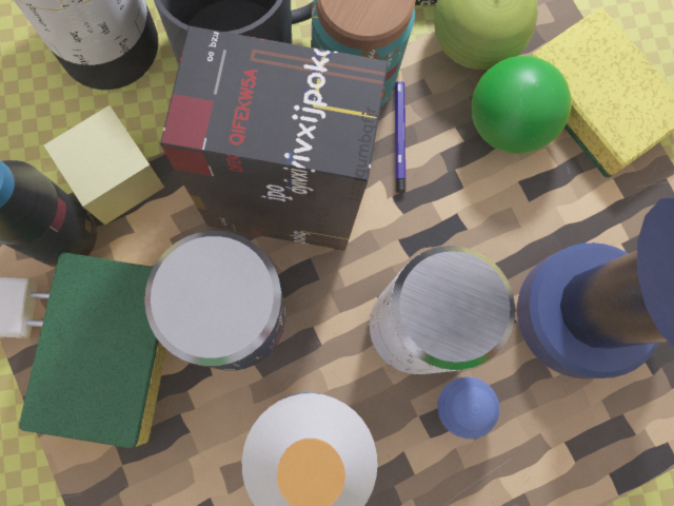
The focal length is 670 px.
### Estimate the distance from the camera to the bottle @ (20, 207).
0.364m

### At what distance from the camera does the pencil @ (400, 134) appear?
0.492m

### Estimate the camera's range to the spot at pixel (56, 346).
0.420m

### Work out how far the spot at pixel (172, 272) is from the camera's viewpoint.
0.360m

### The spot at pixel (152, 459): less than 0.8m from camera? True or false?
true

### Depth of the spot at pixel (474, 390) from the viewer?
0.430m

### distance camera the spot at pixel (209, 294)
0.359m

